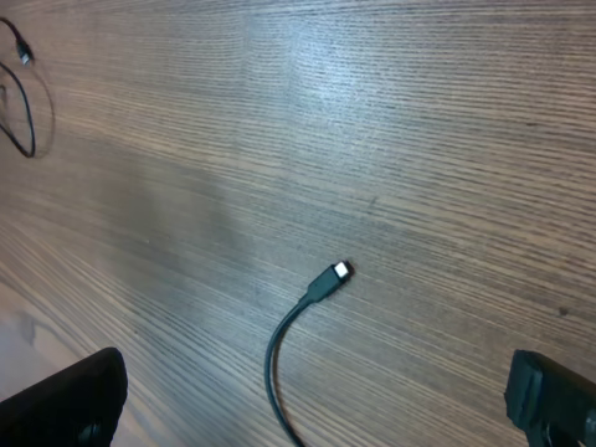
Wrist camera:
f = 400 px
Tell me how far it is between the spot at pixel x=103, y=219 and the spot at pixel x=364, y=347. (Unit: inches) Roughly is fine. 10
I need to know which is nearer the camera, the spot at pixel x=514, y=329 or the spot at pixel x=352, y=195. spot at pixel x=514, y=329
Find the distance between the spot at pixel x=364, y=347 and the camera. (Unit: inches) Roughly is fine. 9
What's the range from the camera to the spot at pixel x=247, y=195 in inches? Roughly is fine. 10
